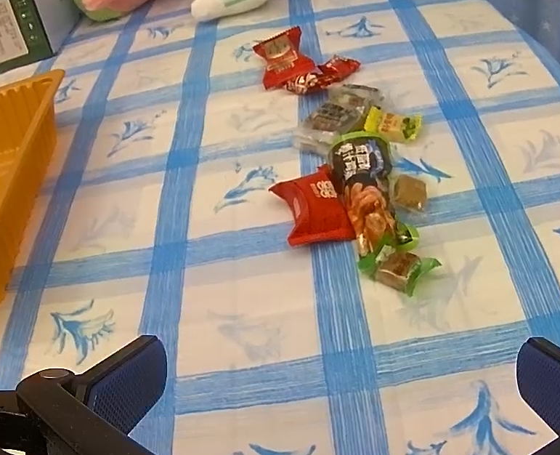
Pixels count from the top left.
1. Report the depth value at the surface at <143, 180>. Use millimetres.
I'd estimate 459 mm.
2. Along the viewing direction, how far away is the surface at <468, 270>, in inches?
Approximately 12.8 in.
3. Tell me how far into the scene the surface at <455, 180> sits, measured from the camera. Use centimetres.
Approximately 38.2 cm.
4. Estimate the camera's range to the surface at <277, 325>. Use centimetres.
About 32.9 cm from the camera.
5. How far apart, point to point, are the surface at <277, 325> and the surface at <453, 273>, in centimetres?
Looks like 11.4 cm.
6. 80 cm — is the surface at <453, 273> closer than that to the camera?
yep
